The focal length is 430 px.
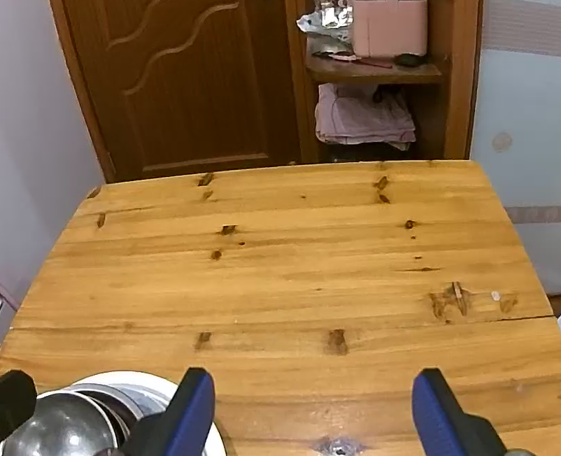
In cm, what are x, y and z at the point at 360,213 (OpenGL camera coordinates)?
(10.6, 2.0, -56.4)

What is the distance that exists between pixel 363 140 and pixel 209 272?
0.798m

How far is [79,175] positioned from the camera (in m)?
1.579

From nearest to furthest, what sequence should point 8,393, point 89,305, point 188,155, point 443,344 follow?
point 8,393 < point 443,344 < point 89,305 < point 188,155

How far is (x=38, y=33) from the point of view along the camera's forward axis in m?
1.246

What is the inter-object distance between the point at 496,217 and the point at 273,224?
30.1 centimetres

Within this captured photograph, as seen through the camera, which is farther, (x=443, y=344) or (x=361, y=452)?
(x=443, y=344)

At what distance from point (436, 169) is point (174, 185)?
1.376 feet

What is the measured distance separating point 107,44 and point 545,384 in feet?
5.449

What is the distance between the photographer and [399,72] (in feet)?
2.907

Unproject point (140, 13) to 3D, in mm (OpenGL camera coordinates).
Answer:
(-513, 781, -1356)

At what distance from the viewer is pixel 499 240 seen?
1.601ft

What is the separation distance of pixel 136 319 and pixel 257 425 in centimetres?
20.1

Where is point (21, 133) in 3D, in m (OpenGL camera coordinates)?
(-0.864, 0.327, -1.214)

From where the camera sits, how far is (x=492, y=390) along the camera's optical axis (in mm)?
334

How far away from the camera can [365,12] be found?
887mm

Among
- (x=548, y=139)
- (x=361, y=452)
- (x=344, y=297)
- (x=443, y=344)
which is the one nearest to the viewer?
(x=361, y=452)

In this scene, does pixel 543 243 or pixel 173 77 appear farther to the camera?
pixel 173 77

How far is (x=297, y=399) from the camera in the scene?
362 mm

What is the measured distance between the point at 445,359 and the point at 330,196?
0.300 metres

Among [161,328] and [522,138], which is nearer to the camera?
[161,328]

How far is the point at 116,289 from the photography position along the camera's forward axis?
0.512 m

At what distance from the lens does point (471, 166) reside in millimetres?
627
